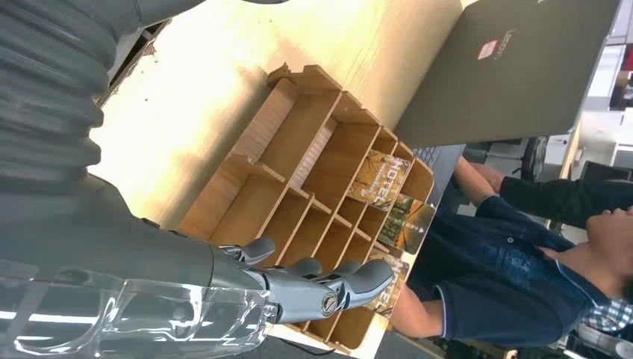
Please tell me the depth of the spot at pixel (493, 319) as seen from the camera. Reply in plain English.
The camera is separated from the spot at pixel (493, 319) by 60.3 centimetres.
